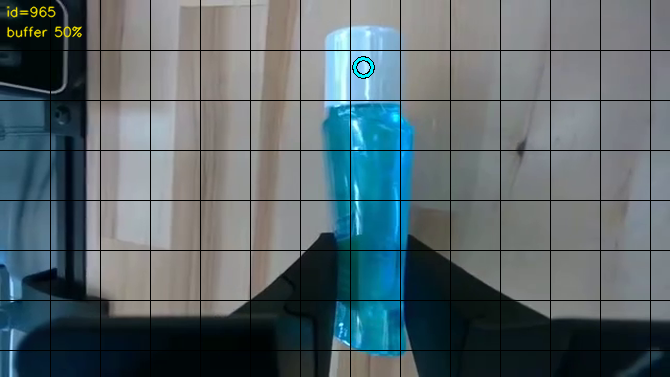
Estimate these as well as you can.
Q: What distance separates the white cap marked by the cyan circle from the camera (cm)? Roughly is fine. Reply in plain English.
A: Close to 9 centimetres.
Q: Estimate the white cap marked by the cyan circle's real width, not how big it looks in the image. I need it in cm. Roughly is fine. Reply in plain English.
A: roughly 2 centimetres
